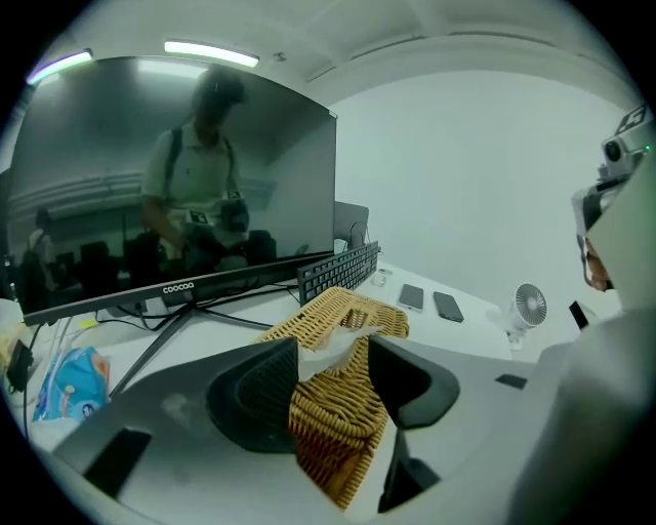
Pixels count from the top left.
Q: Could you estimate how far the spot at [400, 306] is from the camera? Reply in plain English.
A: Somewhere near 39.1 cm.
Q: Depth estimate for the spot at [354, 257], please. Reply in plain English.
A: 41.8 cm from the camera.
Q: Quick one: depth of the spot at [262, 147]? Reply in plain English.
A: Estimated at 20.5 cm.
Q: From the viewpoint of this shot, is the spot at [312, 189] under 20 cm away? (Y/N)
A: N
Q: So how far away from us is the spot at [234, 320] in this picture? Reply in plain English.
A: I'd estimate 26.2 cm.
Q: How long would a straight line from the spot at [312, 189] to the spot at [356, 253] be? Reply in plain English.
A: ~21.2 cm
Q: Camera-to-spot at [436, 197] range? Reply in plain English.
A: Approximately 54.5 cm.
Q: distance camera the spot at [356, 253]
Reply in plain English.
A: I'd say 42.6 cm.
